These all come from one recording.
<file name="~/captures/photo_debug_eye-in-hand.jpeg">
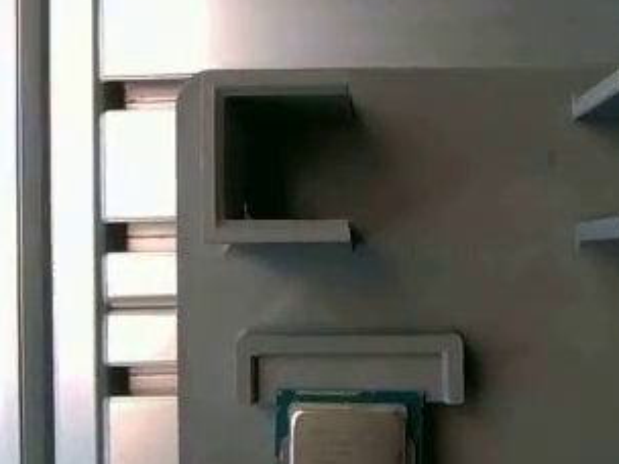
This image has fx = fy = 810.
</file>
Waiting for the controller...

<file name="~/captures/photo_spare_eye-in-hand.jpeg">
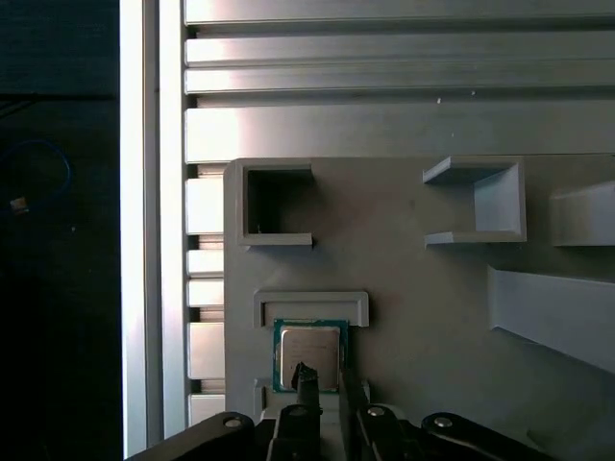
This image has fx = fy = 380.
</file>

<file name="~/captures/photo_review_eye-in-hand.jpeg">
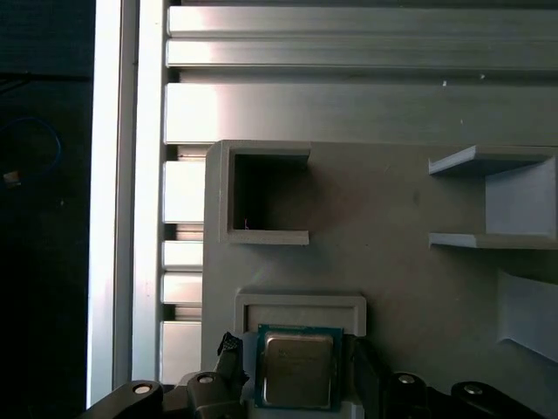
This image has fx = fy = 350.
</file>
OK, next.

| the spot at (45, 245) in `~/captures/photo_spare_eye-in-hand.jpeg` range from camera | 1081 millimeters |
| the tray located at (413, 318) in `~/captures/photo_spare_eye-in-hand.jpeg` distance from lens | 202 millimeters |
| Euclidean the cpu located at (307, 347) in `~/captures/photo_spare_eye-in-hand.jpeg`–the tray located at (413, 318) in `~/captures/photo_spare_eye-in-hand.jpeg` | 59 millimeters |
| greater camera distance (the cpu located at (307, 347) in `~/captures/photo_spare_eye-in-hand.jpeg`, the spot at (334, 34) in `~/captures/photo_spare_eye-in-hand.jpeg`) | The spot at (334, 34) in `~/captures/photo_spare_eye-in-hand.jpeg` |
